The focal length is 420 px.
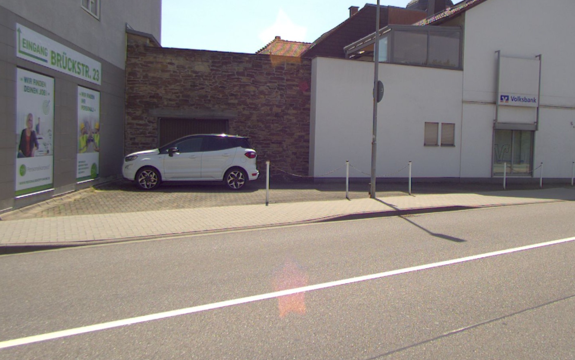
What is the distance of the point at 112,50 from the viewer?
13.6 m

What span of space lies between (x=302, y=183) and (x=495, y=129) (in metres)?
10.1

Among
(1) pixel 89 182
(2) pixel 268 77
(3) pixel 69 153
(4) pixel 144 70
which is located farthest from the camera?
(2) pixel 268 77

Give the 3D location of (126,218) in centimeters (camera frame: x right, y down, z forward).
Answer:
(-301, 68, 809)

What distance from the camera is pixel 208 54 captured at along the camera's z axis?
15012 millimetres

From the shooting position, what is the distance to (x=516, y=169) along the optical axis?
18.7 metres

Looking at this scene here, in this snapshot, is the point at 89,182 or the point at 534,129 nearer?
the point at 89,182

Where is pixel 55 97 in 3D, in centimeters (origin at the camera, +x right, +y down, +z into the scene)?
(-538, -184, 993)

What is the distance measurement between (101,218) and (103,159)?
5732mm

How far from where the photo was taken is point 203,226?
766 centimetres

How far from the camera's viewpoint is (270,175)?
52.8 ft

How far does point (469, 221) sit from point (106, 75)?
438 inches

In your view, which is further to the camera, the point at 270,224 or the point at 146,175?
the point at 146,175

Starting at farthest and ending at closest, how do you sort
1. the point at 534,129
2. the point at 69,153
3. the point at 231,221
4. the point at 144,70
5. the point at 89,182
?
1. the point at 534,129
2. the point at 144,70
3. the point at 89,182
4. the point at 69,153
5. the point at 231,221

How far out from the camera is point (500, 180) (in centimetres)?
1556

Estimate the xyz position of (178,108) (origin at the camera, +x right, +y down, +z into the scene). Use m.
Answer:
(-3.84, -2.42, 14.98)

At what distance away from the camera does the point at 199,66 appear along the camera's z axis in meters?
15.1

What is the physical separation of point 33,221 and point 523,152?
18864 millimetres

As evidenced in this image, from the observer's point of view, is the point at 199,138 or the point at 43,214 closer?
the point at 43,214

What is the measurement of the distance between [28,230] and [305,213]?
4.89 metres

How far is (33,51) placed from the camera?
29.4 ft

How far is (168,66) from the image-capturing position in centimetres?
1478

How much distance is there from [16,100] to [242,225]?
16.6 ft
